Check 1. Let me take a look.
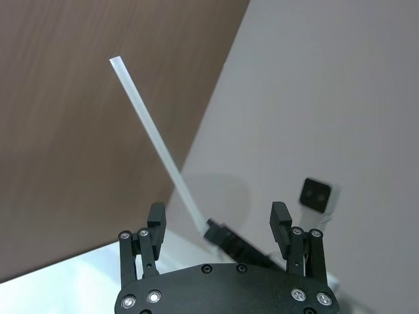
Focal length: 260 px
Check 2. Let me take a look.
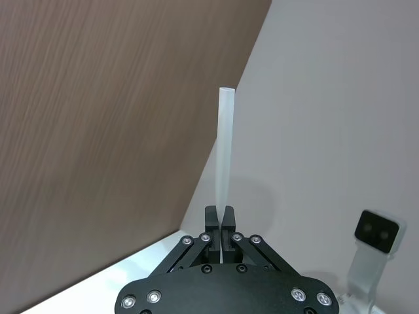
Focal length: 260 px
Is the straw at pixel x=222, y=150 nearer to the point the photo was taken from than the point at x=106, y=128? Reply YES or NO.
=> YES
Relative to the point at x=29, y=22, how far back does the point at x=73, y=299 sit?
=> around 191 millimeters
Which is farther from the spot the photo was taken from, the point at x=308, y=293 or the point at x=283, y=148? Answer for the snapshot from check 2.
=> the point at x=283, y=148
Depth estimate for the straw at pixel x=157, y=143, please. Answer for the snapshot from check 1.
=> around 197 millimeters
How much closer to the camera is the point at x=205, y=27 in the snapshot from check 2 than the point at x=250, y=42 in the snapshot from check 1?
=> 292 millimeters
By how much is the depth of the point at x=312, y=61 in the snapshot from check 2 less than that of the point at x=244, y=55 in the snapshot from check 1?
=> 107 millimeters
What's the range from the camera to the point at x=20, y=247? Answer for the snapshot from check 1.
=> around 417 millimeters
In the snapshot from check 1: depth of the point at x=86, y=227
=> around 544 millimeters
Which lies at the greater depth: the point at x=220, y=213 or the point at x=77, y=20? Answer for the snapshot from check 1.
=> the point at x=220, y=213
